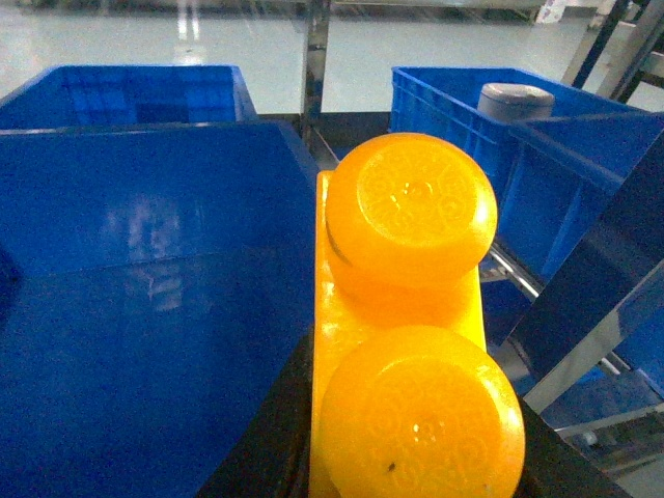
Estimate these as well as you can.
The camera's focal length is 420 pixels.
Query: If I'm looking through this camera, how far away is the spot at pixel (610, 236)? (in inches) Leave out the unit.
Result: 8.1
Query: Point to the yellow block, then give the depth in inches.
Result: (410, 312), 2.8 inches
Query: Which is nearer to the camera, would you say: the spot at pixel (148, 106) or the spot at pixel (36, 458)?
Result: spot at pixel (36, 458)
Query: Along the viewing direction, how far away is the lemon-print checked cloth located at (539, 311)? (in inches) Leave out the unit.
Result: Not in this picture.
